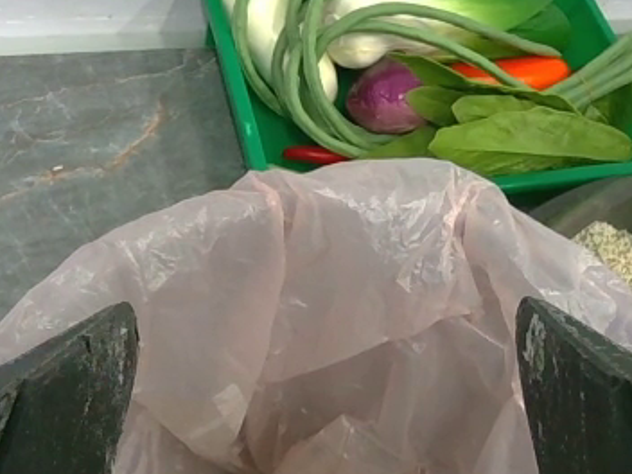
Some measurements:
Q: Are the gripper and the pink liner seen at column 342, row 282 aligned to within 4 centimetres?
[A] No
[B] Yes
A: A
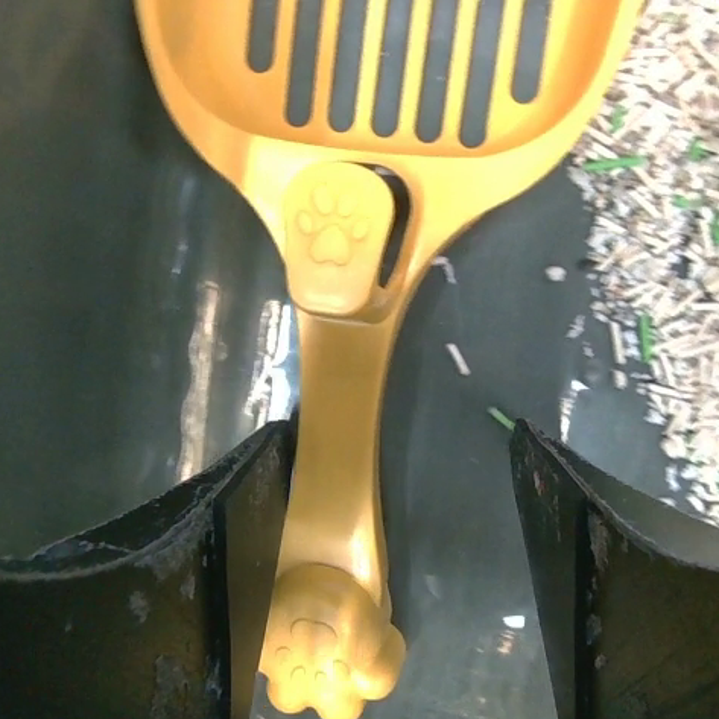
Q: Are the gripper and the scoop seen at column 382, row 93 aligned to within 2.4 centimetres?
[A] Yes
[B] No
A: B
